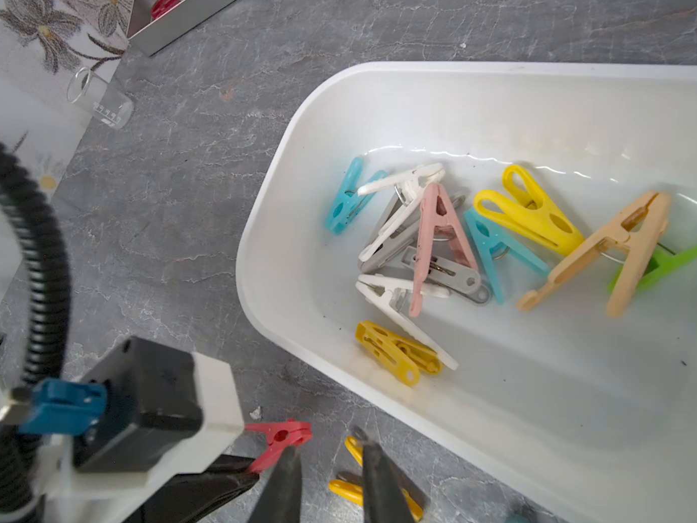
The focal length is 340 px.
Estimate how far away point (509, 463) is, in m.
0.133
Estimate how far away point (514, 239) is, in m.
0.190
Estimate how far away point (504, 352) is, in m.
0.190
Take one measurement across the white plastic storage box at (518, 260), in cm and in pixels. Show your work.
Actual size ≈ 17.0 cm
Endpoints: (518, 64), (518, 490)
Apparent size = 490 − 64 = 426 px
